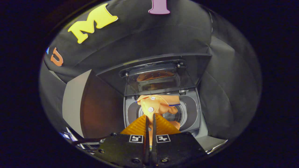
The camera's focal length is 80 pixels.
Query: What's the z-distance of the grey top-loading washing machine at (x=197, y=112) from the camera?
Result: 27.7 cm.
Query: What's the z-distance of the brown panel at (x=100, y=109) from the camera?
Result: 24.3 cm.
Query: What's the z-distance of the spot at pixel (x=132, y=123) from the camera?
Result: 10.2 cm.
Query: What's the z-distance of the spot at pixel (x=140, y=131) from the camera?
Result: 8.0 cm.
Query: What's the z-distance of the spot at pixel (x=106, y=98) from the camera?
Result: 30.4 cm.
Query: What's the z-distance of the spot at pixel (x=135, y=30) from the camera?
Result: 35.6 cm.
